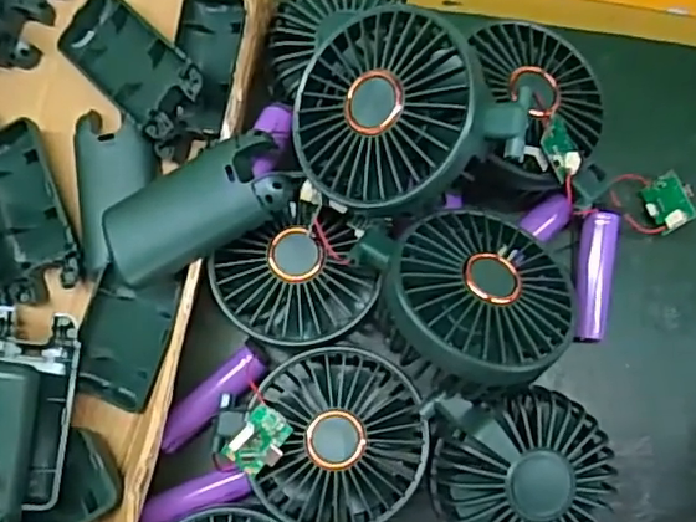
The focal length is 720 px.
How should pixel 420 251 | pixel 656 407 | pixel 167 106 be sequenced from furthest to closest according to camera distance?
pixel 167 106 > pixel 656 407 > pixel 420 251

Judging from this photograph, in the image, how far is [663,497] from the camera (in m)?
0.350

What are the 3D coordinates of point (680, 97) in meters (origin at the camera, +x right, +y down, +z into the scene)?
(0.188, -0.091, 0.398)

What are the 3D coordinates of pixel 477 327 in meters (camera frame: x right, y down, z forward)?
(0.062, 0.032, 0.336)

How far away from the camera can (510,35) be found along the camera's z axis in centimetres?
36.4

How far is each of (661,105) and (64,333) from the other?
0.342 m

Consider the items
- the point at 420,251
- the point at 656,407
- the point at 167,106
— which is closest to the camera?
the point at 420,251

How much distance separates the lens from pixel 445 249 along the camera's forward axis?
32.2 cm

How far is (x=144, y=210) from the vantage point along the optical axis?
0.352 m

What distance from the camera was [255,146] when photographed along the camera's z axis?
0.342 m

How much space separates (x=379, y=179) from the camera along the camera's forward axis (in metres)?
0.309

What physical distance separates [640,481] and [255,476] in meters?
0.195

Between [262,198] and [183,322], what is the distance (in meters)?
0.072

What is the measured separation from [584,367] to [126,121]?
278 mm

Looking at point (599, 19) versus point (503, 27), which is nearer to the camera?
point (503, 27)

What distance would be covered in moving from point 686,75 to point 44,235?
0.365 metres

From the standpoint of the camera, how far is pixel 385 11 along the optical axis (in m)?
0.319

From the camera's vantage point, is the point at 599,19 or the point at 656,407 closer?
the point at 656,407

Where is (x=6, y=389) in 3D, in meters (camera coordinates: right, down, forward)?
(-0.155, 0.060, 0.344)

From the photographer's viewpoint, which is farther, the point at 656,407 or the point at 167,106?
the point at 167,106

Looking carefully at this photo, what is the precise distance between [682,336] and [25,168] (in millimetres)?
366

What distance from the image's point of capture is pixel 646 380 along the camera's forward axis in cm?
36.1

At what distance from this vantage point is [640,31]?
16.21 inches
